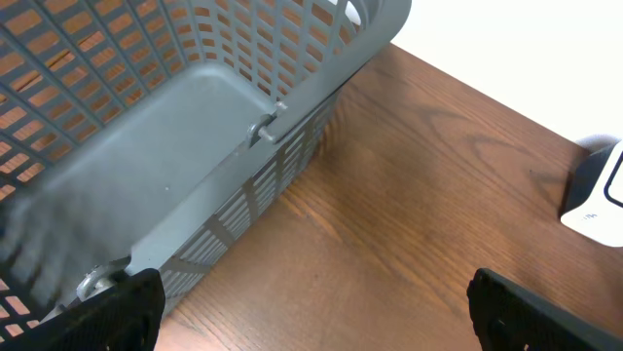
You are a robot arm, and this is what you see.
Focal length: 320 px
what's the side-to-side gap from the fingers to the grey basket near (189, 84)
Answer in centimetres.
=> From here, 18.4cm left.
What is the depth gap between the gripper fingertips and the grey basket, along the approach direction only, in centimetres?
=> The grey basket: 40.2cm.
